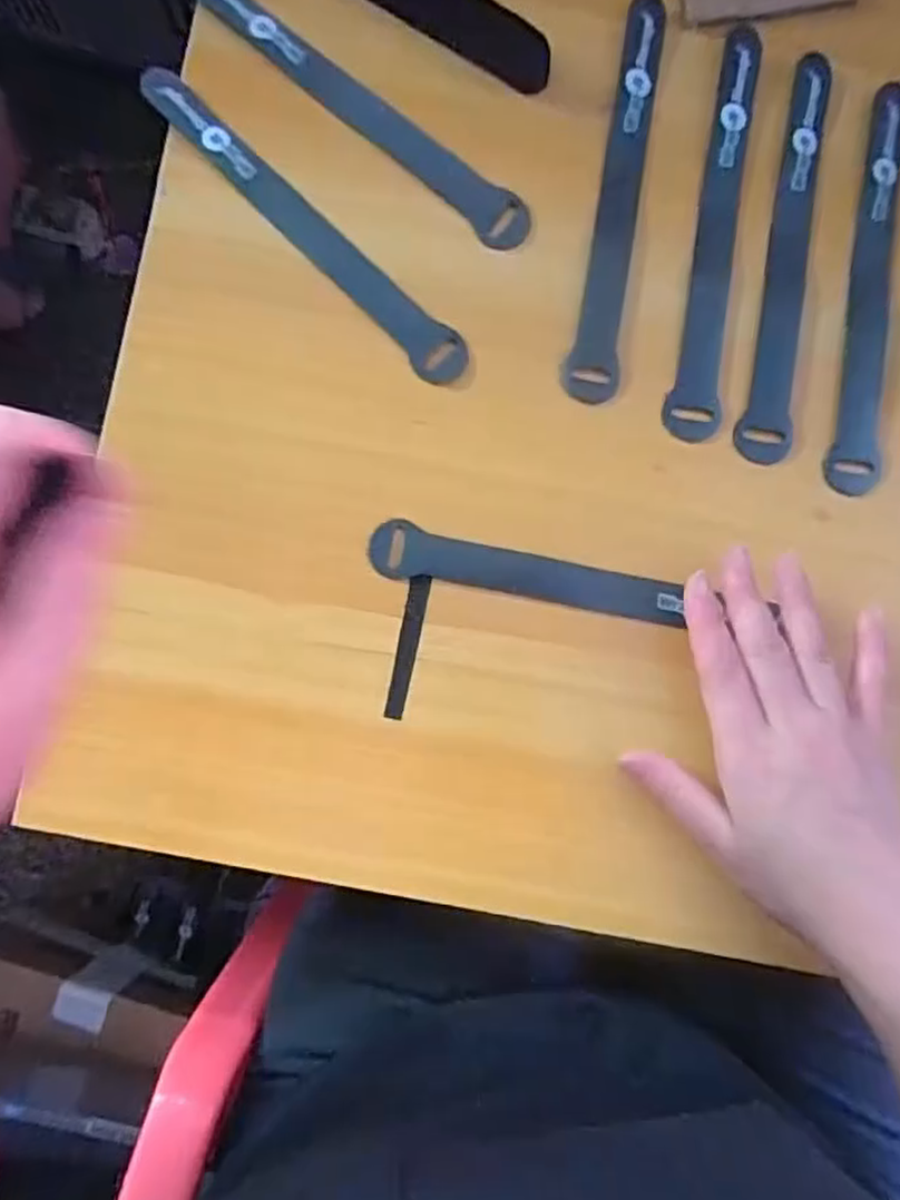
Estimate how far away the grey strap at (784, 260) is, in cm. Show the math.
Edge pixels: (805, 55), (761, 465)
Actual span ≈ 19.7 cm
Span in pixels = √((805 − 761)² + (465 − 55)²) = 412 px
Focal length ≈ 760 px
Depth = focal length × actual span ÷ span in pixels = 760 × 19.7 ÷ 412 = 36.3 cm
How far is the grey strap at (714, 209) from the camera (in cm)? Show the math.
Edge pixels: (736, 27), (687, 442)
Actual span ≈ 20.0 cm
Span in pixels = √((736 − 687)² + (442 − 27)²) = 418 px
Depth = focal length × actual span ÷ span in pixels = 760 × 20.0 ÷ 418 = 36.4 cm
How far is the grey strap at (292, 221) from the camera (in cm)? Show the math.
Edge pixels: (148, 70), (460, 379)
Actual span ≈ 20.5 cm
Span in pixels = √((460 − 148)² + (379 − 70)²) = 439 px
Depth = focal length × actual span ÷ span in pixels = 760 × 20.5 ÷ 439 = 35.5 cm
